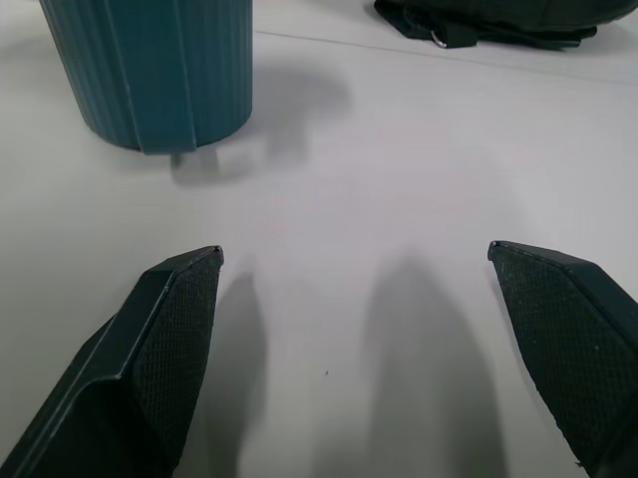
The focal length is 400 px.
Depth check: which is nearer the camera, the point at (x=273, y=257) or the point at (x=179, y=448)?
The point at (x=179, y=448), I think.
What's the camera-distance offset of the point at (x=174, y=35) beyond the point at (x=199, y=417)?
About 2.9 cm.
The point at (x=223, y=70) — depth?
About 14.1 cm from the camera.
Depth reading at the point at (x=374, y=439)?
Its depth is about 8.7 cm.
How far away from the viewer does the point at (x=237, y=365) sit?
Roughly 9.7 cm from the viewpoint.
Tell me how far it is between the point at (x=179, y=448) and the point at (x=273, y=257).
My estimate is 6.4 cm.
